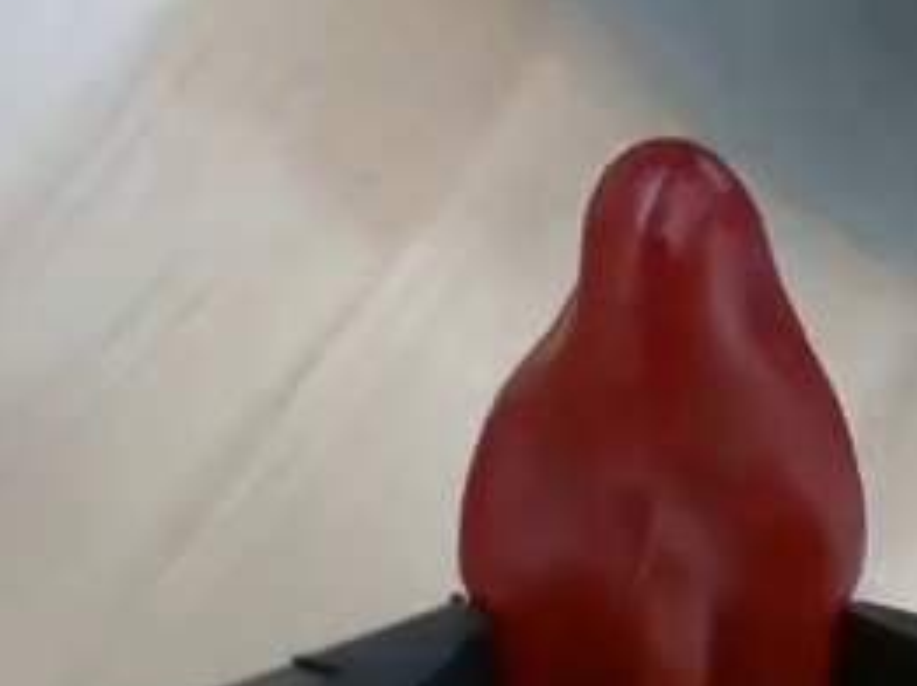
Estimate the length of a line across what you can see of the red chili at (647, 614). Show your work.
True span ≈ 3.2 cm
Opposite edges: (488, 614), (841, 614)
Span in pixels = 841 − 488 = 353 px
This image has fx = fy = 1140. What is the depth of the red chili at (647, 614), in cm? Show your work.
Depth = focal length × true span ÷ span in pixels = 1140 × 3.2 ÷ 353 = 10.3 cm
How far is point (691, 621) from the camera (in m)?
0.10
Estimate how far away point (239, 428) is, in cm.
16.5
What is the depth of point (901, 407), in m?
0.23
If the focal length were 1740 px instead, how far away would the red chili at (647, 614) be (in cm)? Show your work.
Depth = focal length × true span ÷ span in pixels = 1740 × 3.2 ÷ 353 = 15.8 cm
